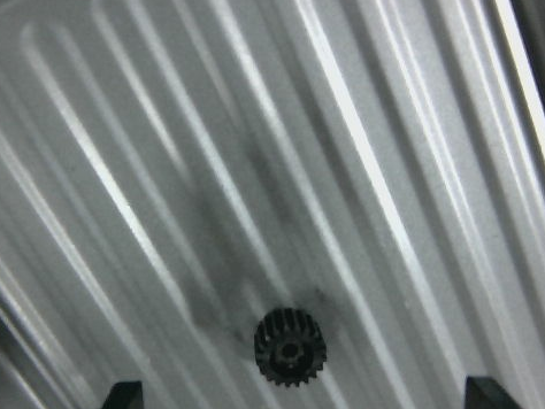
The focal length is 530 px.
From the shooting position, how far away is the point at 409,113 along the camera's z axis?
15.5 cm

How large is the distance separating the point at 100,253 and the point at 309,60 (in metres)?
0.082

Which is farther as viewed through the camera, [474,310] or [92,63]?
[474,310]

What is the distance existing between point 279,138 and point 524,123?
73mm

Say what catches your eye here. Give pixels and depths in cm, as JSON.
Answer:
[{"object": "small black bearing gear", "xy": [288, 348], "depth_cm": 16.7}, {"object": "silver tray", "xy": [373, 94], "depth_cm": 15.2}]

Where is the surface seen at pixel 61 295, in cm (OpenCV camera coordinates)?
(-6.4, 2.8, 16.0)

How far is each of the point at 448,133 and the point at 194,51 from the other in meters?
0.077

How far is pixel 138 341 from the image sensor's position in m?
0.168

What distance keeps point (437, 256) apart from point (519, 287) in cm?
3.1

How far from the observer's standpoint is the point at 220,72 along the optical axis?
146 millimetres

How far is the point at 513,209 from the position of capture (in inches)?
6.62

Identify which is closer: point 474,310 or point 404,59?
point 404,59

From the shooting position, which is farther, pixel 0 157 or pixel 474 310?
pixel 474 310

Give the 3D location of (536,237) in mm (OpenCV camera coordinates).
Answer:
(84, 10, 172)

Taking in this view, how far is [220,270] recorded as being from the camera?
0.163 metres

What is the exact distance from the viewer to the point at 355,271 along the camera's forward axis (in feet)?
0.553

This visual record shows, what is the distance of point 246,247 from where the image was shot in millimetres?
162

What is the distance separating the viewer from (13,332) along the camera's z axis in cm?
16.2
